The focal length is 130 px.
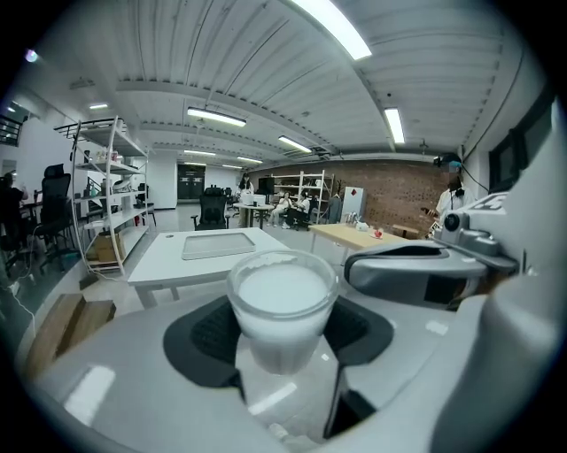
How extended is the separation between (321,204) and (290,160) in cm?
196.2

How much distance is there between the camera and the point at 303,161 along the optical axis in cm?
400.4

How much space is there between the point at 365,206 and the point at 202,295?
3.37 meters

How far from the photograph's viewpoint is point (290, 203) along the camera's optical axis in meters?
3.36

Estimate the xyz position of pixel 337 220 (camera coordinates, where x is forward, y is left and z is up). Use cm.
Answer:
(295.4, -124.9, 9.0)

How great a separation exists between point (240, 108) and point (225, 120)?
318 millimetres

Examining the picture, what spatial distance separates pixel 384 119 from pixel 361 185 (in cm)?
172.3

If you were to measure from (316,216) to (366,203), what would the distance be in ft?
4.20

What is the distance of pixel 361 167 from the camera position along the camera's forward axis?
280.9 cm

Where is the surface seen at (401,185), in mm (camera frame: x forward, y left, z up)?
(2188, -2452, 820)

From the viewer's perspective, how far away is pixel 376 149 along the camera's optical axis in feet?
8.34

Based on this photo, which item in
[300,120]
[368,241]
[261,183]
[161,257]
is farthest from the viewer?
[261,183]

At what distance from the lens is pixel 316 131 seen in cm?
236.8

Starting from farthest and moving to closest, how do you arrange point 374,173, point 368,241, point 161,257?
1. point 374,173
2. point 368,241
3. point 161,257

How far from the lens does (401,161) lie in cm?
210.5

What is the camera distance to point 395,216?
92.84 inches

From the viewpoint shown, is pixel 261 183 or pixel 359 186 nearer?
pixel 359 186

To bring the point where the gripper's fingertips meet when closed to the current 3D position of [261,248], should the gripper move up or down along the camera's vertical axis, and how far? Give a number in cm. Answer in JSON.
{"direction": "down", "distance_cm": 5.0}

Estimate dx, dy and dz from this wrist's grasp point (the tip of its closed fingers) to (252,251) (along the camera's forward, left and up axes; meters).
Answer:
(0.418, 0.137, -0.057)

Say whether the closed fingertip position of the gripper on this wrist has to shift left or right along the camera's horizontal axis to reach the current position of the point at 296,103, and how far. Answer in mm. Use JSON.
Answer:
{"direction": "right", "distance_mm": 173}

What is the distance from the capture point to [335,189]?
337.9 centimetres

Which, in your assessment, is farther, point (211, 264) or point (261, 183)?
point (261, 183)

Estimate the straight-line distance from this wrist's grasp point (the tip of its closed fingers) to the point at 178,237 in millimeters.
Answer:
707

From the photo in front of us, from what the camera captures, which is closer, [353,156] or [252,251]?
[252,251]

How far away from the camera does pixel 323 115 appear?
1751mm

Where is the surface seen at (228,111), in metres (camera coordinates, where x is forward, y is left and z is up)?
(1.692, 0.906, 1.857)

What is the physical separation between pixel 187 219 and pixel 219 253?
11.313 feet
